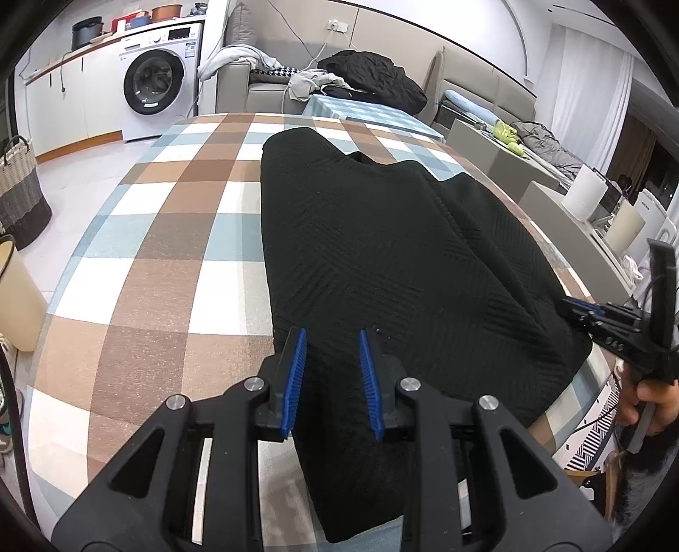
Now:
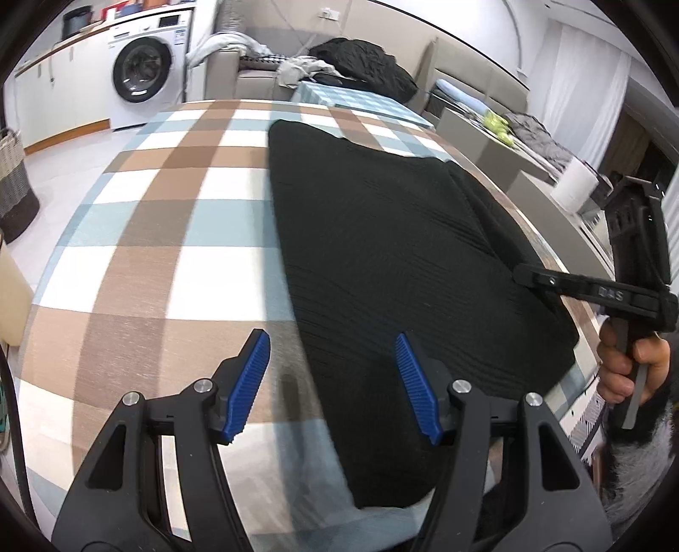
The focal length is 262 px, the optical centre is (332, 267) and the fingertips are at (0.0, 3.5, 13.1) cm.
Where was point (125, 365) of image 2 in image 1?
[145, 379]
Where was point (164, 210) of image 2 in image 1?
[182, 224]
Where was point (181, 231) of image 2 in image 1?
[200, 245]
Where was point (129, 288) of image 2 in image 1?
[148, 301]
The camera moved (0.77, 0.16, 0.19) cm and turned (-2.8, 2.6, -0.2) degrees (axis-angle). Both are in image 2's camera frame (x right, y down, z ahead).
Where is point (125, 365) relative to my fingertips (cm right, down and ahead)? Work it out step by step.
In image 1: (145, 379)
Lens distortion: too large to triangulate
Estimated depth ≈ 12.2 cm
Right of the camera ≈ -13.6 cm
Down from the camera ≈ 6.5 cm
From the fingertips = (right, down, depth) - fingertips = (-13.6, 6.5, 12.2) - (0.0, 3.5, 13.1) = (-13.6, 3.0, -0.9) cm
Between the fingers? no
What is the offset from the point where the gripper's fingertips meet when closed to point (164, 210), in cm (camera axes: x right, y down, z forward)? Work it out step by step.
In image 1: (182, 224)
Lens distortion: too large to triangulate
Estimated depth ≈ 22.2 cm
Right of the camera ≈ -17.2 cm
Down from the camera ≈ -5.7 cm
From the fingertips = (right, down, depth) - fingertips = (-17.2, -5.7, 22.2) - (0.0, 3.5, 13.1) = (-17.2, -9.2, 9.1) cm
Between the fingers? no
